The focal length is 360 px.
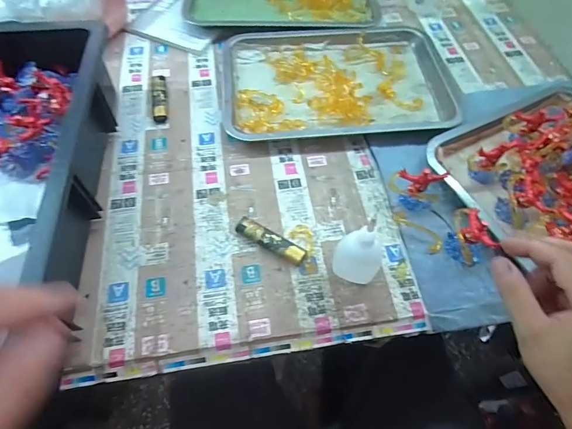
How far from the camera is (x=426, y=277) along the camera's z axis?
14.63 inches

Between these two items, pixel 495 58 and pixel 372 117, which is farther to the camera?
pixel 495 58

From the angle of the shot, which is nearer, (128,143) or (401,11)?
(128,143)

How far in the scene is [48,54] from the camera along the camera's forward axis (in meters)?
0.46

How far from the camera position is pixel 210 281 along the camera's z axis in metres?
0.37

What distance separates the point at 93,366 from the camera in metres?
0.33

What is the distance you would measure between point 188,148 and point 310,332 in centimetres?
26.5

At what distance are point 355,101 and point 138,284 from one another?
1.113 feet

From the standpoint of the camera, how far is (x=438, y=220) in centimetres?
40.4

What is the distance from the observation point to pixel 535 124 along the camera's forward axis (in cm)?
43.3

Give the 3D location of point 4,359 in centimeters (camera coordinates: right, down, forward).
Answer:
(-13.0, 6.7, 16.7)

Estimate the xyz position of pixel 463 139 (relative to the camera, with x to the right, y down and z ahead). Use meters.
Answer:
(0.220, -0.093, 0.448)

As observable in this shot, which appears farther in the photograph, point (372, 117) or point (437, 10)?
point (437, 10)

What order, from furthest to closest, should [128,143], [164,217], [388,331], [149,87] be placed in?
[149,87]
[128,143]
[164,217]
[388,331]

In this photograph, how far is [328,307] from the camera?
357mm

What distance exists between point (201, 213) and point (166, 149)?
4.17 inches

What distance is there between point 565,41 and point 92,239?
696mm

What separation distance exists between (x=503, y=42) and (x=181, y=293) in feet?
1.97

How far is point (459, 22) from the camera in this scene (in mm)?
596

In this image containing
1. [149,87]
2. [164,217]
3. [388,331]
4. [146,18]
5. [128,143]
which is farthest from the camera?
[146,18]

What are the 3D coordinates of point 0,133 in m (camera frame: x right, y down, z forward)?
(-0.318, -0.090, 0.403)

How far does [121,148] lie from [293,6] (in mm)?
365

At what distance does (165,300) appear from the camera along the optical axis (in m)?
0.36
